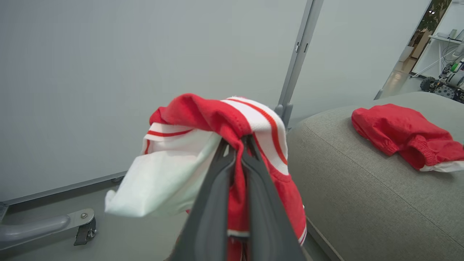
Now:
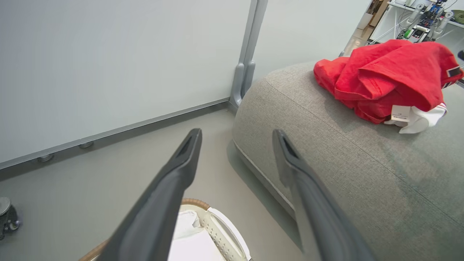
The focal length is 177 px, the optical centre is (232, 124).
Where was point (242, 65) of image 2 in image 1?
[281, 106]
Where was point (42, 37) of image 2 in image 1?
[137, 90]
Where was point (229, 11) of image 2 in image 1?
[272, 64]
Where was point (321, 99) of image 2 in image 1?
[359, 146]
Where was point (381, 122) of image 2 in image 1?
[417, 170]
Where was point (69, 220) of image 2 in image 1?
[132, 234]
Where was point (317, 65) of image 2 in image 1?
[354, 113]
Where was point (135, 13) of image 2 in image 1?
[202, 72]
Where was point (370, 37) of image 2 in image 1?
[412, 70]
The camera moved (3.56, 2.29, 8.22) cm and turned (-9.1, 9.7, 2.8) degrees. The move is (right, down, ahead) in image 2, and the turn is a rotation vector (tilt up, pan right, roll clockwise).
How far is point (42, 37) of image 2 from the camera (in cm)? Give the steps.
In image 1: (137, 90)
Lens distortion: too large to triangulate
Depth by eye ≈ 31.5 cm
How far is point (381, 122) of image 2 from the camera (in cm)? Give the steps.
In image 1: (417, 170)
Lens distortion: too large to triangulate
Depth by eye ≈ 32.7 cm
